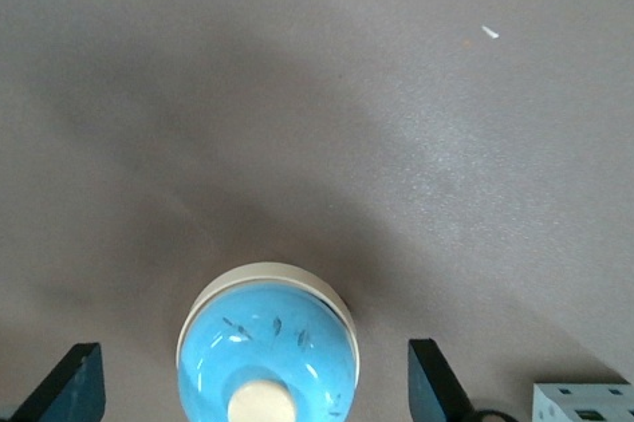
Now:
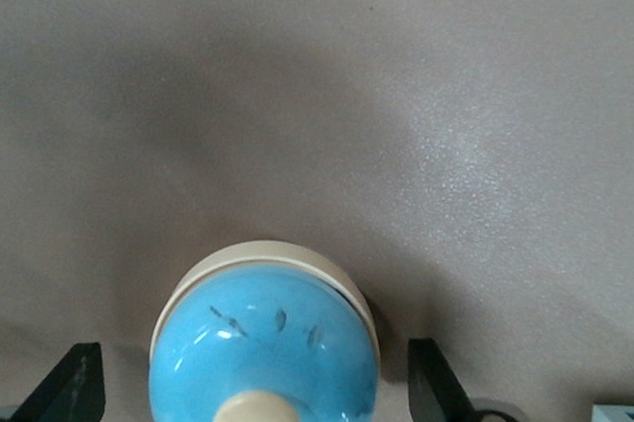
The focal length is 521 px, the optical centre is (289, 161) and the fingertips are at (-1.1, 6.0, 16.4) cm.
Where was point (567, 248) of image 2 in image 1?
[506, 258]
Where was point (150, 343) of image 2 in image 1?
[177, 346]
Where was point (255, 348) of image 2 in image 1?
[258, 348]
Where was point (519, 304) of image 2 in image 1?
[470, 305]
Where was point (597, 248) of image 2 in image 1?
[529, 257]
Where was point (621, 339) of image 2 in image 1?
[554, 330]
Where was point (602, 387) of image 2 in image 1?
[540, 369]
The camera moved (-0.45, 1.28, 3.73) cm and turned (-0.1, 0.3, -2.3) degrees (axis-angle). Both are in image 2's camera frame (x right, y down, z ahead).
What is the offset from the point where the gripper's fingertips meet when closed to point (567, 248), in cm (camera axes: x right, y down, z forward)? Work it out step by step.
Same point in image 1: (506, 258)
Lens distortion: small
Without the rotation = (506, 258) rotated by (0.1, -0.3, 2.3) degrees = (499, 265)
Parallax in x = 499 − 567 = -68 px
Pixels from centre = 499 − 289 = 210 px
Depth = (focal length × move right − pixels from centre × move ahead) / parallax = (521 × (-0.45) − 210 × 3.73) / (-68) = (-234.45 − 783.3) / (-68) = -1017.75 / (-68) = 15.0 cm
Right of the camera = (x − centre x) × depth / focal length = (567 − 289) × 15.0 / 521 = 8.0 cm
Down from the camera = (y − centre y) × depth / focal length = (248 − 161) × 15.0 / 521 = 2.5 cm
Offset = (right, down, depth) − fingertips = (8.0, 2.5, 15.0) − (-1.1, 6.0, 16.4) = (9.1, -3.5, -1.4) cm
Between the fingers? no
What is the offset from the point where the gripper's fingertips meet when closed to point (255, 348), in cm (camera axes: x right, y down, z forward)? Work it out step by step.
Same point in image 1: (258, 348)
Lens distortion: small
Without the rotation = (258, 348) rotated by (0.1, -0.3, 2.3) degrees = (248, 346)
Parallax in x = 248 − 255 = -7 px, too small to triangulate
Depth by eye ≈ 11.7 cm
Right of the camera = (x − centre x) × depth / focal length = (255 − 289) × 11.7 / 521 = -0.8 cm
Down from the camera = (y − centre y) × depth / focal length = (348 − 161) × 11.7 / 521 = 4.2 cm
Offset = (right, down, depth) − fingertips = (-0.8, 4.2, 11.7) − (-1.1, 6.0, 16.4) = (0.3, -1.8, -4.7) cm
Between the fingers? no
